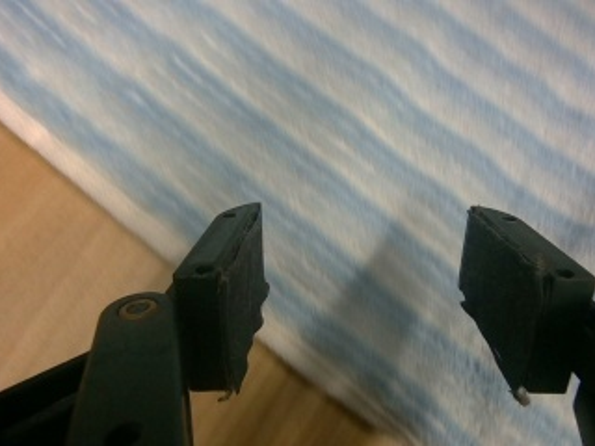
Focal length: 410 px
Comparing pixel (417, 419) with pixel (493, 51), the nearer to the camera is pixel (417, 419).
The segment joining pixel (54, 266) and pixel (173, 346) has a length of 11 centimetres.
The camera sees pixel (173, 346) at a depth of 6 centimetres.
Pixel (54, 266) sits 15 centimetres from the camera.
The camera sees pixel (443, 398) at a depth of 13 centimetres.
By my estimate, pixel (400, 298) is 14 centimetres from the camera.
Straight-line distance, pixel (493, 51) to pixel (402, 158): 6 centimetres.
